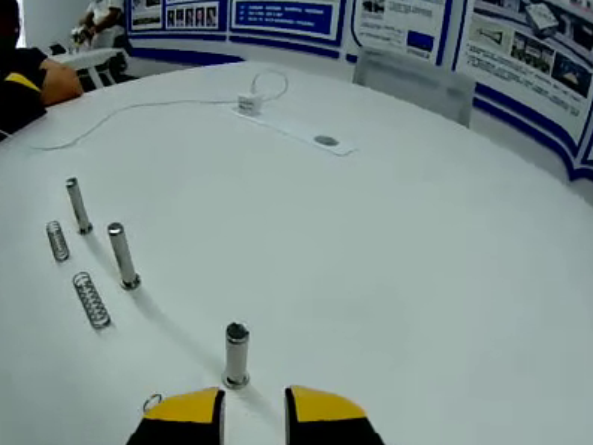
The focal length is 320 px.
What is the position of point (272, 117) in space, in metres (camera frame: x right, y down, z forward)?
(-0.041, -0.200, 0.573)

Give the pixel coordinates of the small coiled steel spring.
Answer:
(153, 400)

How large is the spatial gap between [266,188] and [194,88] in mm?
514

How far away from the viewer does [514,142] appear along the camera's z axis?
1.625 meters

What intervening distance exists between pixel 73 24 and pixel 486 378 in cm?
495.3

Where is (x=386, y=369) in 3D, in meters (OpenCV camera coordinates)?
(0.065, 0.101, 0.197)

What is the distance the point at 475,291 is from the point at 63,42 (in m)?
4.854

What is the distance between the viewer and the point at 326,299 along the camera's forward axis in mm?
242

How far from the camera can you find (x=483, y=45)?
146.0 cm

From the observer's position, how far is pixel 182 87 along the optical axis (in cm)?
72.4

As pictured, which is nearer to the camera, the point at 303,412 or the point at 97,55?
the point at 303,412

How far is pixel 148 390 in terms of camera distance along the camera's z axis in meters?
0.157

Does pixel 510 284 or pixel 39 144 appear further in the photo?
pixel 39 144

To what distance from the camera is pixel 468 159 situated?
1.937 feet

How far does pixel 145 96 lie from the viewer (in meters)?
0.649

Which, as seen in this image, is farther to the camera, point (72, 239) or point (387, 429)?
point (72, 239)

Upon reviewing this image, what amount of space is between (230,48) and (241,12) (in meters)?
0.399

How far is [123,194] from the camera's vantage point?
0.314m
